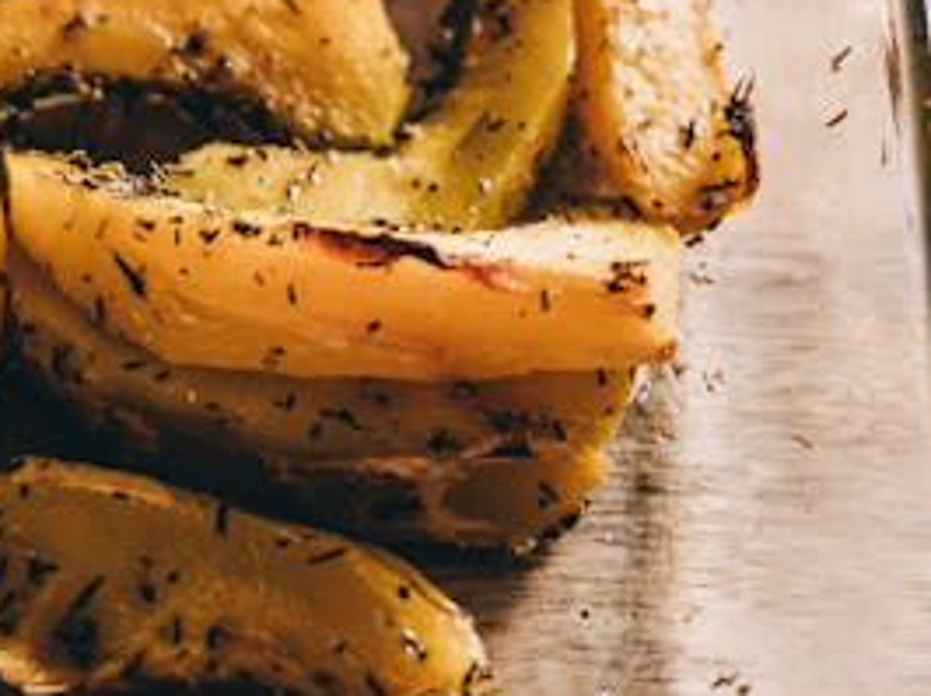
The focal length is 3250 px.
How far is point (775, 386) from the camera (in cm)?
55.9
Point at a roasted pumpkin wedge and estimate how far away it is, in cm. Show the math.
Location: (341, 285)
Opposite edges: (12, 236), (670, 320)
Size in pixels = sqrt((670 - 12)^2 + (320 - 236)^2) = 663 px
Real size: about 10.6 cm
Distance = focal length * real size / size in pixels = 3250 * 10.6 / 663 = 52.0 cm
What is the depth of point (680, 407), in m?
0.56
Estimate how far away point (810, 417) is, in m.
0.55
